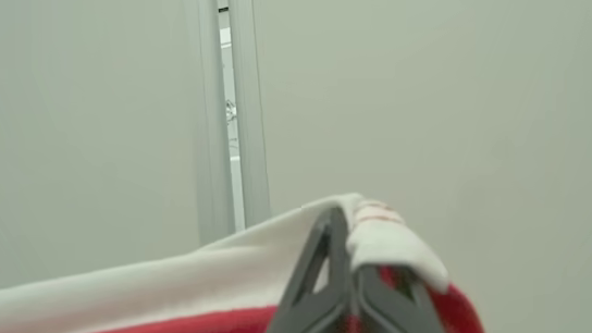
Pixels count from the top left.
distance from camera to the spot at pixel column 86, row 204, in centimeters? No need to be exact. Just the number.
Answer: 65
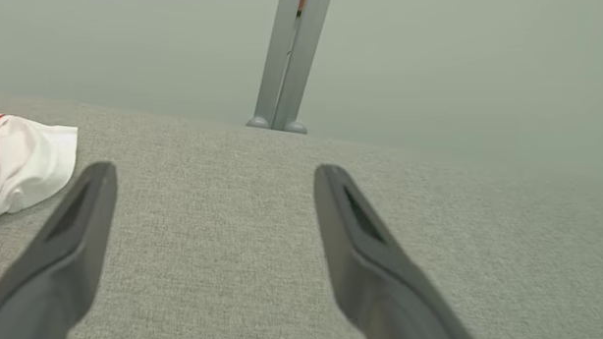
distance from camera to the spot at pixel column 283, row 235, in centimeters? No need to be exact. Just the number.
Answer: 32
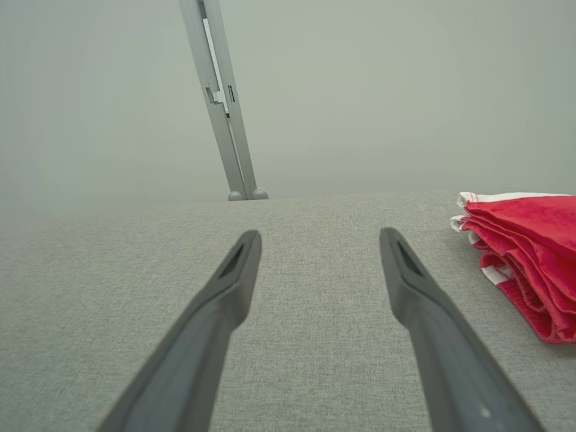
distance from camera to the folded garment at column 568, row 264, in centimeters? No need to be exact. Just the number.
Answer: 18
